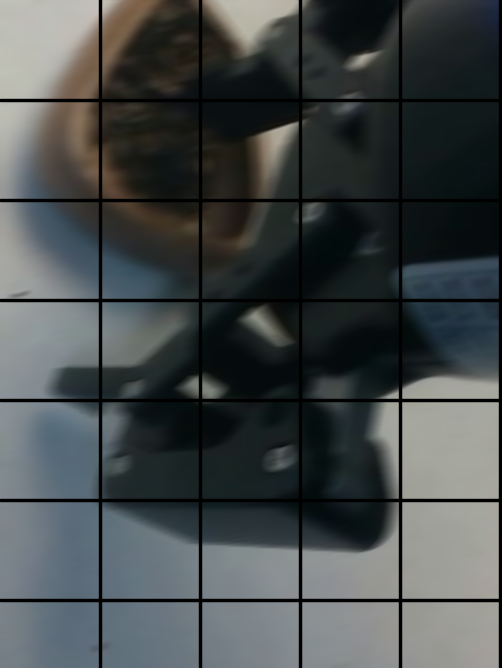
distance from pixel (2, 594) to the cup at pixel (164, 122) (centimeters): 14.6
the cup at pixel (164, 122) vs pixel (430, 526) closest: cup at pixel (164, 122)
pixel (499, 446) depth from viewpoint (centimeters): 38.1
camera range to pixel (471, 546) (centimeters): 35.5
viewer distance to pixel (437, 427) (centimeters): 35.5
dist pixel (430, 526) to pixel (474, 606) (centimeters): 4.1
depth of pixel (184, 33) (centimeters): 27.9
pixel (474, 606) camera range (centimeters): 35.0
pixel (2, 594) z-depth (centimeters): 22.3
